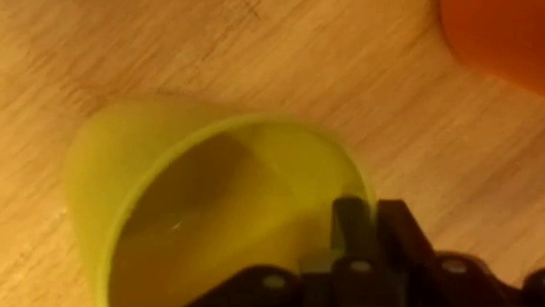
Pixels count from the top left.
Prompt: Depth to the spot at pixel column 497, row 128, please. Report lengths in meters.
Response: 0.253 meters

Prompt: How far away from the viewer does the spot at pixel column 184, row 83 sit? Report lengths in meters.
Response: 0.221 meters

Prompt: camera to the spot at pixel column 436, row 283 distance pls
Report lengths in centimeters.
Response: 12.4 centimeters

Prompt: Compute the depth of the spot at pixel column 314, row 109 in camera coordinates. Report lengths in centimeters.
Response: 23.4 centimeters

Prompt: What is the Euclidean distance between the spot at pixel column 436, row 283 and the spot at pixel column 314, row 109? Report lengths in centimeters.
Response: 12.0 centimeters

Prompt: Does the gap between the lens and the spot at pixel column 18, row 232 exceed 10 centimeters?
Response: yes

